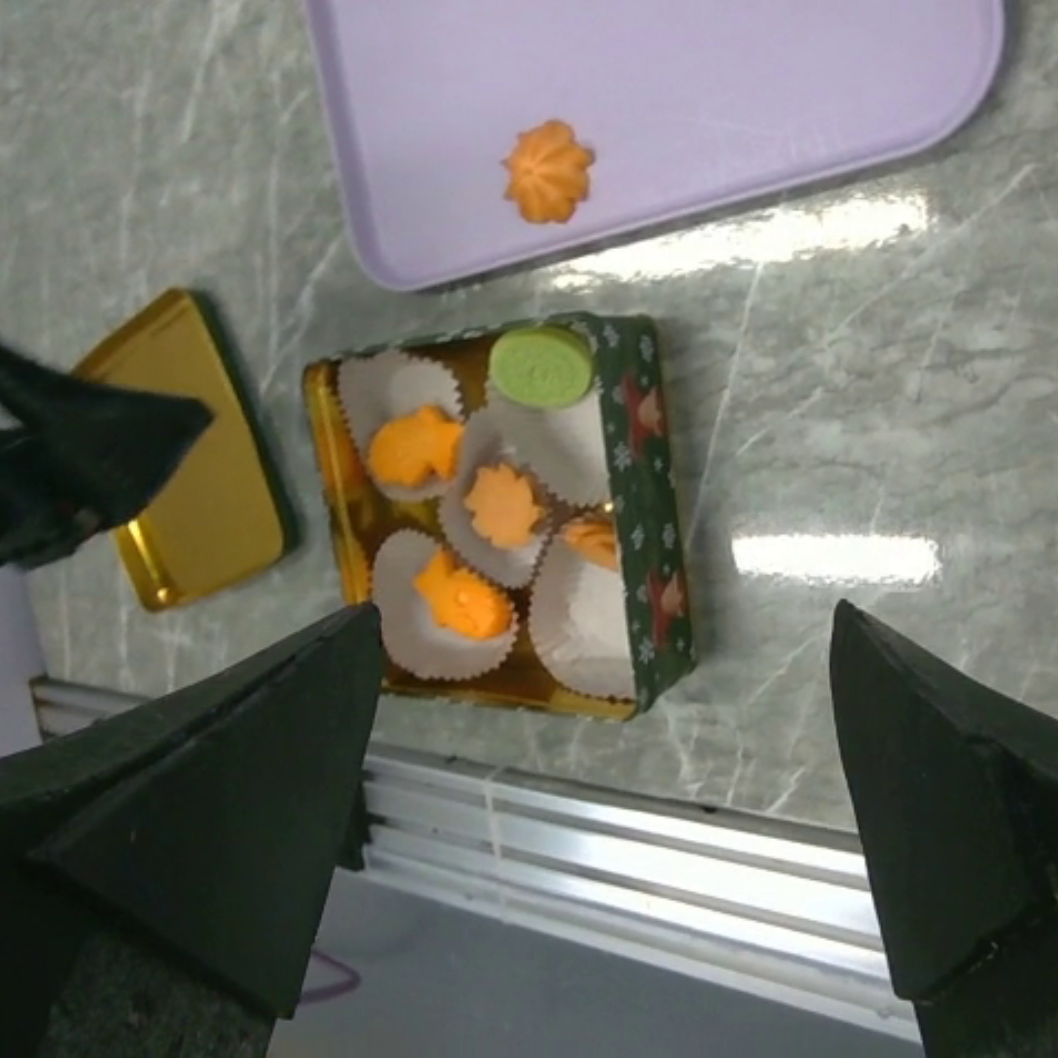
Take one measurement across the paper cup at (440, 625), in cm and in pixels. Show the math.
True size: about 8.2 cm
Endpoints: (373, 565), (489, 668)
Size in pixels = sqrt((489 - 373)^2 + (668 - 565)^2) = 155 px
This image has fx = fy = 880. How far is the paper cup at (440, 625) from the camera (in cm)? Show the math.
Depth = focal length * true size / size in pixels = 880 * 8.2 / 155 = 46.6 cm
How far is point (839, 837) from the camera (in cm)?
38.9
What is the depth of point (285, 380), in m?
0.503
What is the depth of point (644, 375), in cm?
36.6
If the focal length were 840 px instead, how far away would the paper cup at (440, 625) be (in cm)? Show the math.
Depth = focal length * true size / size in pixels = 840 * 8.2 / 155 = 44.4 cm
